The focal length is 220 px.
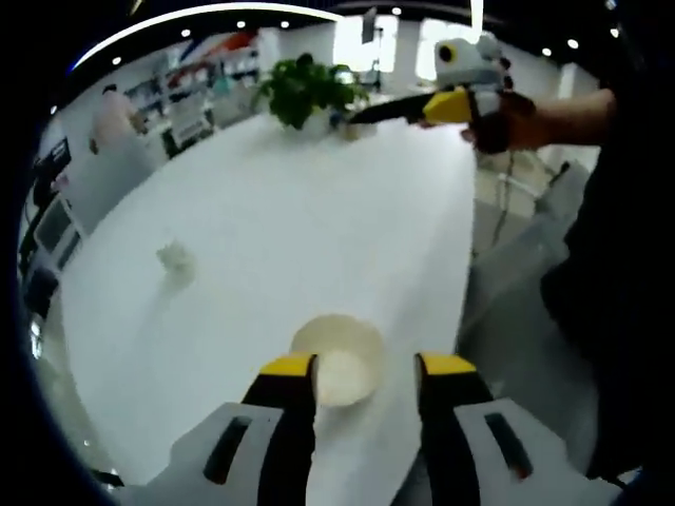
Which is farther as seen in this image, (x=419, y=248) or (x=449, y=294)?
(x=419, y=248)

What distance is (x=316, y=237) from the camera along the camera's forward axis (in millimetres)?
384

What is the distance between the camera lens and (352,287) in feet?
1.063

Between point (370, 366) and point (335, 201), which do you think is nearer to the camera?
point (370, 366)

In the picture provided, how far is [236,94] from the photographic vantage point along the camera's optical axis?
189.0 cm

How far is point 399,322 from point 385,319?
0.019 meters

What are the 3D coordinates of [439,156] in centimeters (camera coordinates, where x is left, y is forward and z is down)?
(-25.9, 66.2, -34.3)

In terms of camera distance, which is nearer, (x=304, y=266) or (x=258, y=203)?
(x=304, y=266)

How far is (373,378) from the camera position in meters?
0.140

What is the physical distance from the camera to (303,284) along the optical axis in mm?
322

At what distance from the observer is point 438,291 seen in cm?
32.5

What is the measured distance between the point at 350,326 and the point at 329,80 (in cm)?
69.9

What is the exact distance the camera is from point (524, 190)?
102.1 cm

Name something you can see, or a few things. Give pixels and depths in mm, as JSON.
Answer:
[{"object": "white table", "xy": [295, 221], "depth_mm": 409}, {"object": "small crumpled paper cup", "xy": [176, 257], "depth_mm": 267}, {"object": "potted plant", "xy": [306, 90], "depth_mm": 511}]

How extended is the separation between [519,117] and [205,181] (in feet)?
2.399

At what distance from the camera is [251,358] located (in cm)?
24.3

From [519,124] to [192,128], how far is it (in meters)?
2.985

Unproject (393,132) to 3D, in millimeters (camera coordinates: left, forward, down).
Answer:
(-131, 798, -514)
